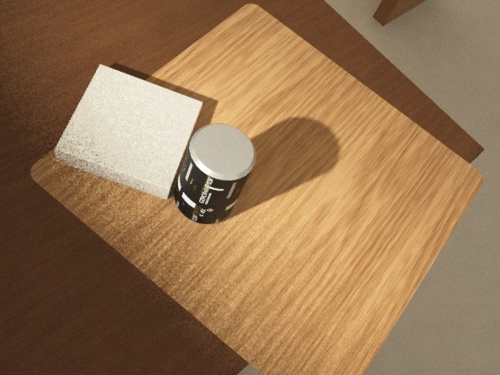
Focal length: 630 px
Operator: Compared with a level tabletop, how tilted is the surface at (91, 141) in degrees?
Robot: 0°.
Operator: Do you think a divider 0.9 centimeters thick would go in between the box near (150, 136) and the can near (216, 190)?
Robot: No.
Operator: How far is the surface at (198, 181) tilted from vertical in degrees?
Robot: 0°.
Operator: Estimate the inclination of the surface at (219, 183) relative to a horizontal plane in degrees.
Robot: 90°.
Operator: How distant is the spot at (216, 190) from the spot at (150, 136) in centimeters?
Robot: 13.6 centimeters.
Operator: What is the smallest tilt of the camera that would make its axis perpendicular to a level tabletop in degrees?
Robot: 35°.
